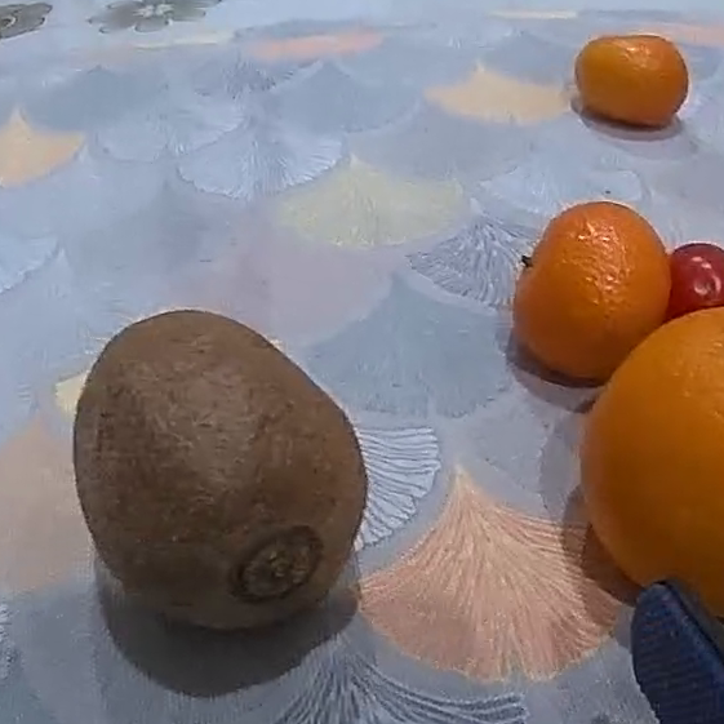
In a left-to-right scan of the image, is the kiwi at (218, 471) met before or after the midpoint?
Before
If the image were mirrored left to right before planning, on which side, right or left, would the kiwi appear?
Right
